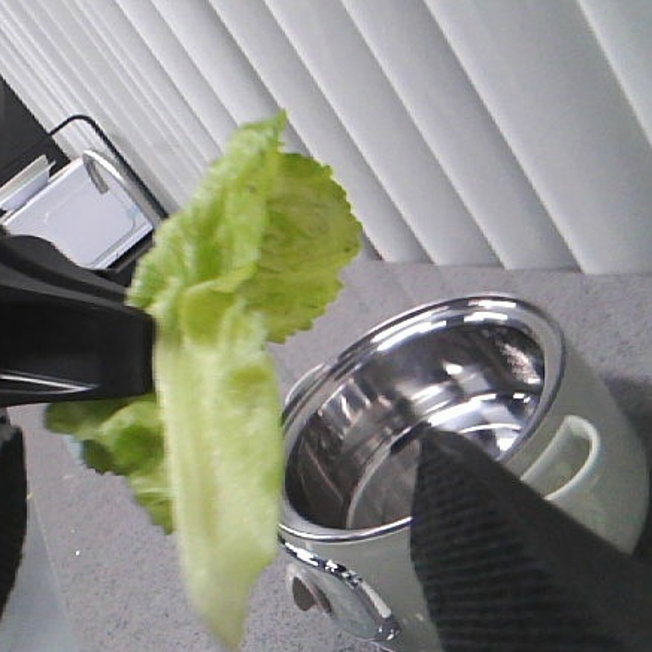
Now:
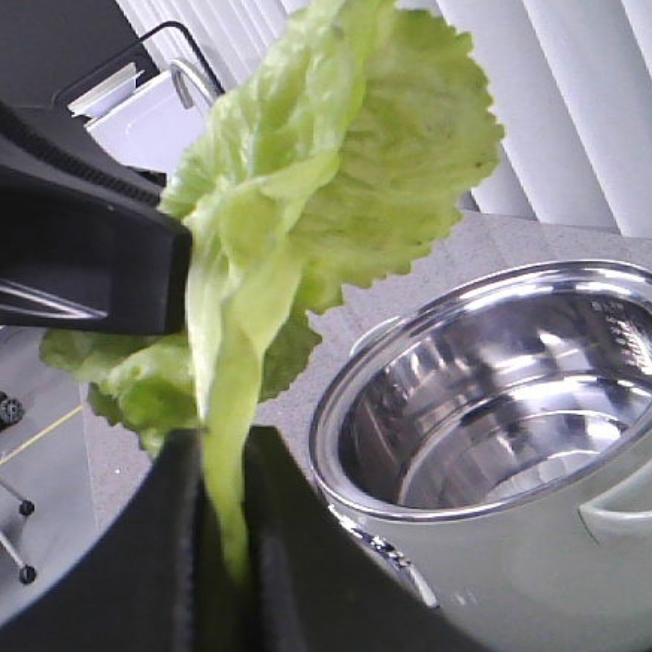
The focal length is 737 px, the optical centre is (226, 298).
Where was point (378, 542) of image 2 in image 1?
[331, 565]
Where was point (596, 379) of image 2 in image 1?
[495, 396]
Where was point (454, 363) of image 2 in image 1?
[377, 400]
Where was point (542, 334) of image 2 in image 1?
[445, 365]
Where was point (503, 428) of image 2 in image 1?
hidden
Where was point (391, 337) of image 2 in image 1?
[319, 383]
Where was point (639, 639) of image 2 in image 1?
hidden
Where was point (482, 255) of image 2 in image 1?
[391, 299]
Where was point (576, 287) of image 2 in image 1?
[465, 319]
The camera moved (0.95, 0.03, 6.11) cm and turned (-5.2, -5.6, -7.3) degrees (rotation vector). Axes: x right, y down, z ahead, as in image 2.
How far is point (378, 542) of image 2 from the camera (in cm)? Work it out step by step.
Match in image 1: (331, 565)
Lens distortion: small
Corrected for the turn = (331, 565) rotated by (5.2, 5.6, 7.3) degrees = (371, 511)
Disparity in y = 511 − 542 = -31 px
Pixels from centre = 511 − 298 = 213 px
Depth = (focal length × move down − pixels from centre × move ahead) / disparity = (737 × 0.03 − 213 × 6.11) / (-31) = (22.11 − 1301.43) / (-31) = -1279.32 / (-31) = 41.3 cm
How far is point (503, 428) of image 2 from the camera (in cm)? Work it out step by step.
Match in image 1: hidden, so can't triangulate
Depth ≈ 53.2 cm
